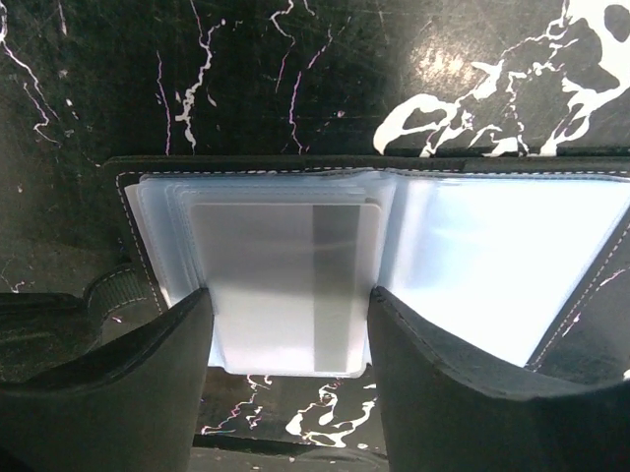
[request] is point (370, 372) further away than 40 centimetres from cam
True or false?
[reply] False.
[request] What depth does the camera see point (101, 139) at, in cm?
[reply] Around 11.4 centimetres.
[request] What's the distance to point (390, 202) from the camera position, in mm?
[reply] 128 millimetres, roughly.
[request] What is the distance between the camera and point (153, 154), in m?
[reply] Somewhere near 0.118 metres.
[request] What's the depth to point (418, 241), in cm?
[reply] 13.8 centimetres or so.
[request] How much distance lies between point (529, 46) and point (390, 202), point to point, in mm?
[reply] Looks like 51 millimetres.
